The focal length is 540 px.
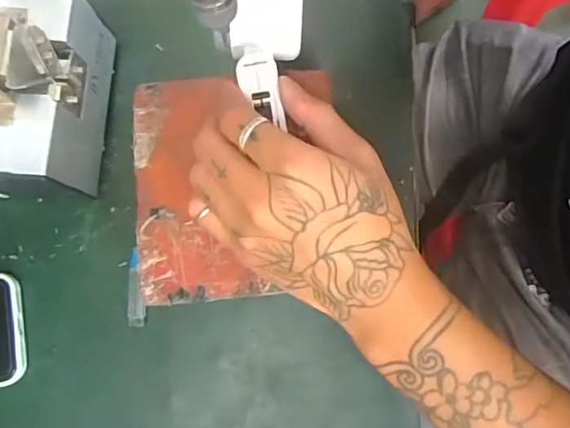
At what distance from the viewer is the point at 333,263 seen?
0.275 metres

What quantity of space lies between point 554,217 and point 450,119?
0.162 meters

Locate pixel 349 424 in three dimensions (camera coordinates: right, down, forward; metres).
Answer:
(0.044, 0.138, 0.364)

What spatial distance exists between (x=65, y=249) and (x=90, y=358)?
77 millimetres

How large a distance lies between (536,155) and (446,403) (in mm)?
258

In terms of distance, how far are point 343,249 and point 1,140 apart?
0.209 metres

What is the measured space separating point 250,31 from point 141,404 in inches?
10.01

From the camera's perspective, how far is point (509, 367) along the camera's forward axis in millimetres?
279

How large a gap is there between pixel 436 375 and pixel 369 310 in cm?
4.6

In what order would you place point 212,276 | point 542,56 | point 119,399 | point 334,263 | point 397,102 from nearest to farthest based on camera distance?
1. point 334,263
2. point 212,276
3. point 119,399
4. point 397,102
5. point 542,56

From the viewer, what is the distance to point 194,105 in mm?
356

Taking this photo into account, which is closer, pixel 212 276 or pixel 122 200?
pixel 212 276

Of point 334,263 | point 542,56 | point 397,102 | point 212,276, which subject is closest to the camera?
point 334,263

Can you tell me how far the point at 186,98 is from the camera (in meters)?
0.357

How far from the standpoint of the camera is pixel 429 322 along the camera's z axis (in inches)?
10.81

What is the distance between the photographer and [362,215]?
27.3cm

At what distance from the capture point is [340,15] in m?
0.402

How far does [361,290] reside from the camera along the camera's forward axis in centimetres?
27.9

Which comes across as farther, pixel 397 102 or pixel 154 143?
pixel 397 102

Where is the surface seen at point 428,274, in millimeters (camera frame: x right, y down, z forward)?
(77, 32, 285)

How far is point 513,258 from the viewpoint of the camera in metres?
0.503

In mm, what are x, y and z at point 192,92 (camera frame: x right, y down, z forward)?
(-61, -81, 358)

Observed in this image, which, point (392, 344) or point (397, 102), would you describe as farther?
point (397, 102)
